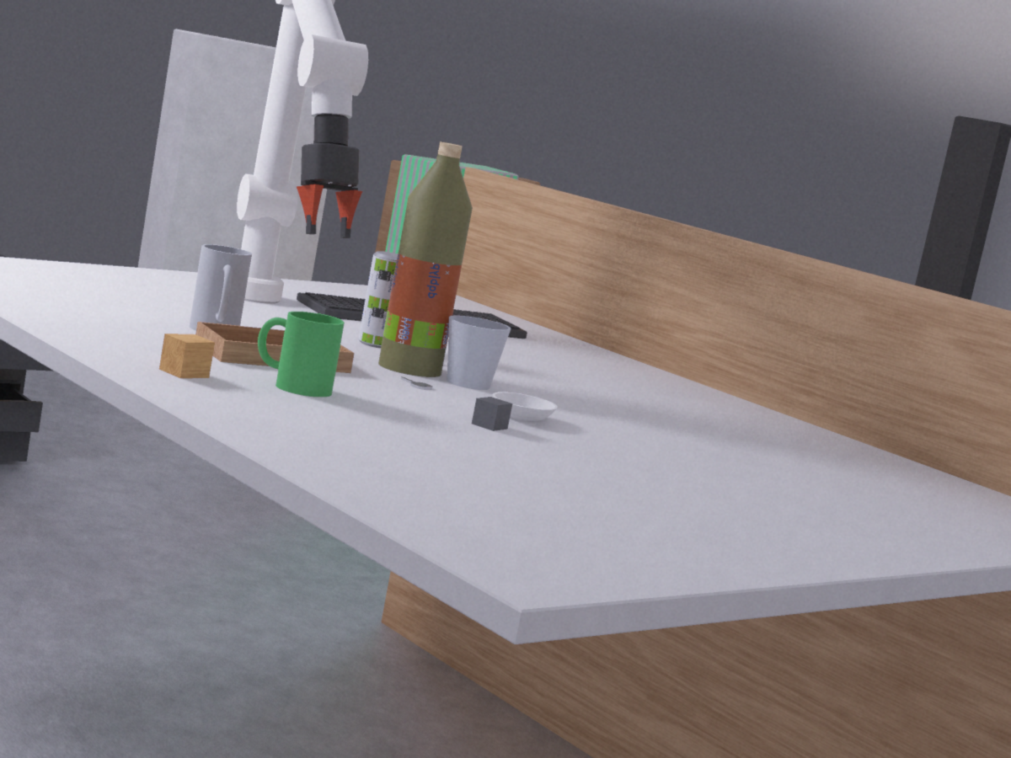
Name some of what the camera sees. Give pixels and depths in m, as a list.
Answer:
- cube (491,413): 1.958 m
- mug (305,352): 1.941 m

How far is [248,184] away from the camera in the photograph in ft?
8.254

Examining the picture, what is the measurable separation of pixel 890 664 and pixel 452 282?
821mm

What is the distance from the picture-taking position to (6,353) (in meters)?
3.551

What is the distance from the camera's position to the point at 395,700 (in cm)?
283.6

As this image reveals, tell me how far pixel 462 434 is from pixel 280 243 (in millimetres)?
3023

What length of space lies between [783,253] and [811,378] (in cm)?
19.8

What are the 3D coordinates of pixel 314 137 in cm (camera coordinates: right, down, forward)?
(-25.9, -32.7, 222.3)

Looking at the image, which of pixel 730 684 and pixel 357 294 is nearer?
pixel 730 684

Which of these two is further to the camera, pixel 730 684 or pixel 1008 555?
pixel 730 684

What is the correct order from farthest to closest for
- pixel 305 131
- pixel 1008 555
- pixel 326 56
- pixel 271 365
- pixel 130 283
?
1. pixel 305 131
2. pixel 130 283
3. pixel 326 56
4. pixel 271 365
5. pixel 1008 555

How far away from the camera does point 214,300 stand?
2.209 m

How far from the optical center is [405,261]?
2188mm

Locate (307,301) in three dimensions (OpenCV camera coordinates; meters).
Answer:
(-0.313, -0.123, 2.594)

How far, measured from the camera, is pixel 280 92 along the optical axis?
2.490m

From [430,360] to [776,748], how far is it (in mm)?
812

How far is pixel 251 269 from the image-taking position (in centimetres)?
255.0

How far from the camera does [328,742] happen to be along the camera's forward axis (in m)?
2.613
